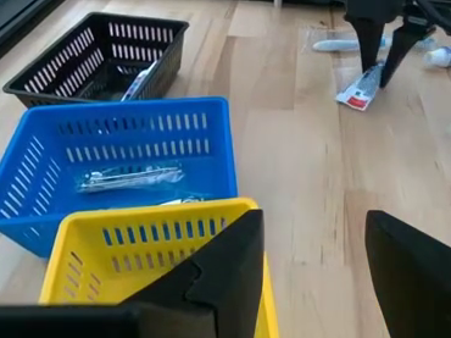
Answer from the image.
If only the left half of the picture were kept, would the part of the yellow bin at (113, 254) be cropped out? no
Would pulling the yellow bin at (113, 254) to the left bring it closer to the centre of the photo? no
